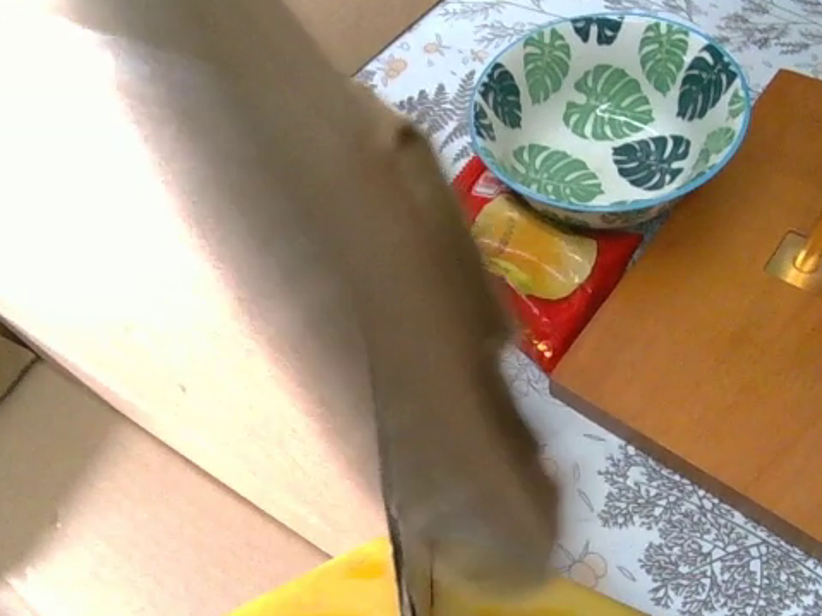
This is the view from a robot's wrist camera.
[request] When the red snack packet at x=558, y=273 is dragged toward the photo's centre, which side of it trails, right or left?
[reply] Right.
[request] One statement says the box at x=105, y=458 is right of the image centre; another says it is left. Which should be accepted, the first or the second?
[reply] The second.
